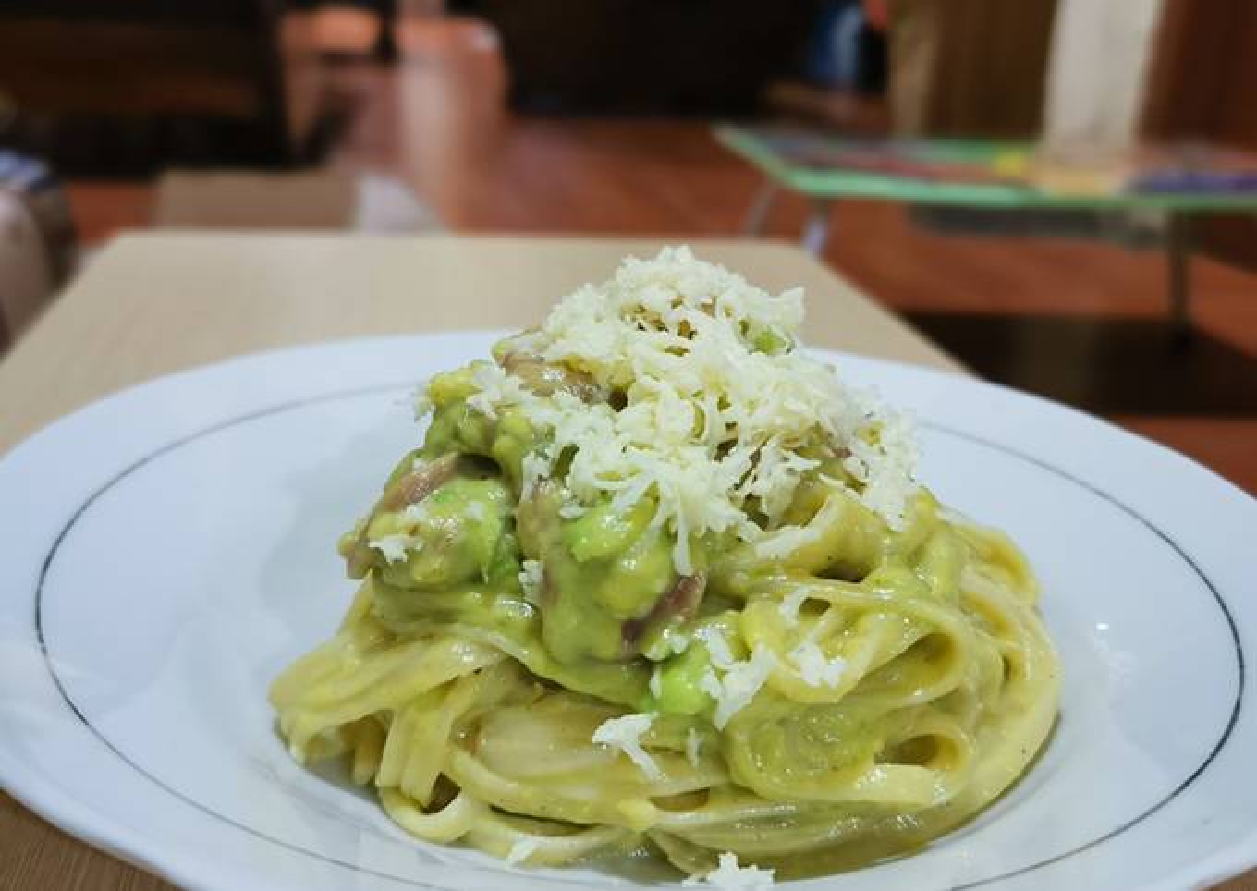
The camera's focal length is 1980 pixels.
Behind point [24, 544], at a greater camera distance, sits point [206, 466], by 0.05 metres.
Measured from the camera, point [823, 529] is 0.32 metres away.
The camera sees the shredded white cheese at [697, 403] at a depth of 0.32 metres.
